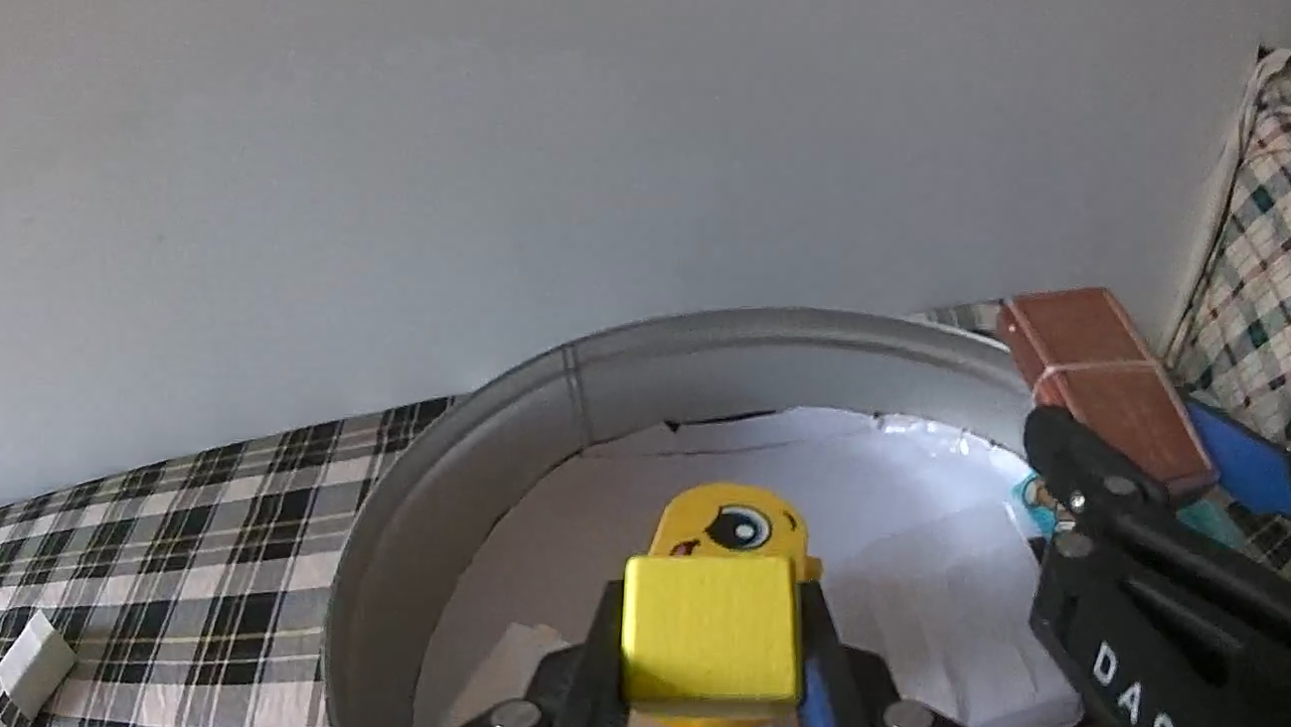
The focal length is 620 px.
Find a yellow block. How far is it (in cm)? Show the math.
Location: (709, 628)
Opposite edges: (622, 636), (797, 636)
Size in the image = 797 - 622 = 175 px
Real size ≈ 2.8 cm
Distance from the camera = focal length · real size / size in the image = 620 · 2.8 / 175 = 9.9 cm
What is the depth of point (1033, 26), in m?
0.28
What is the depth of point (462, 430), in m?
0.19
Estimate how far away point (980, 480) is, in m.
0.24
